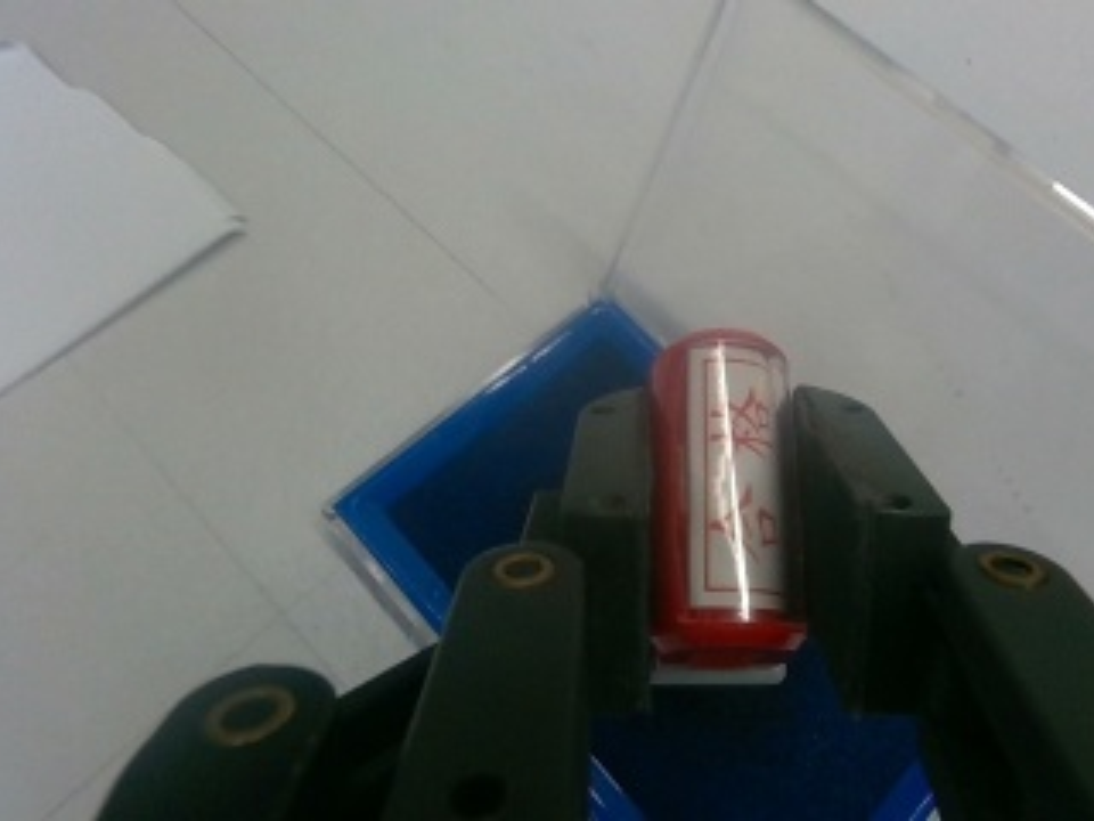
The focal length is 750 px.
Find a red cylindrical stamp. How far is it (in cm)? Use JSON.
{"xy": [723, 549], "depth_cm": 8.9}
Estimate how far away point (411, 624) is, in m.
0.170
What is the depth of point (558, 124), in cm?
23.3
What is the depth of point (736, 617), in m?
0.086
